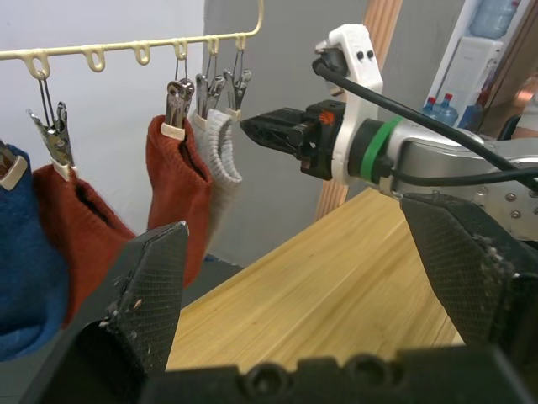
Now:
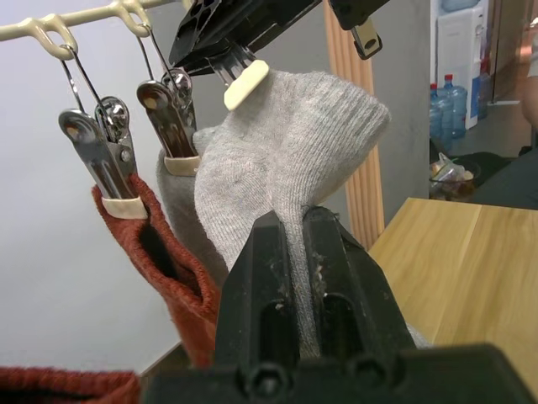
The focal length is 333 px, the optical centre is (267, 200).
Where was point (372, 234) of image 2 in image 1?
[334, 204]
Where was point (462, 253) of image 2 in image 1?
[388, 235]
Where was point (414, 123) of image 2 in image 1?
hidden
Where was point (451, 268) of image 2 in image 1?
[377, 241]
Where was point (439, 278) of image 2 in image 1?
[366, 244]
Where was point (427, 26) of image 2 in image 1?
[441, 51]
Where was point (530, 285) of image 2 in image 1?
[418, 265]
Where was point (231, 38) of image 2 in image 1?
moved
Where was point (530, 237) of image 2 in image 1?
hidden
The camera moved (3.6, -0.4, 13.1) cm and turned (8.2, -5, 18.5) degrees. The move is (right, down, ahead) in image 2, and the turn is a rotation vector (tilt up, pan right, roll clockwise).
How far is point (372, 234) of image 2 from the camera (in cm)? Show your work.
Match in image 1: (334, 204)
Lens distortion: small
Without the rotation = (334, 204) rotated by (-8.2, 5, -18.5) degrees = (370, 225)
Shift in y = 225 - 234 = -9 px, too small to triangulate
Depth ~ 45.0 cm
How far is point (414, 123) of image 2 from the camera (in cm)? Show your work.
Match in image 1: hidden, so can't triangulate
Depth ~ 90.0 cm
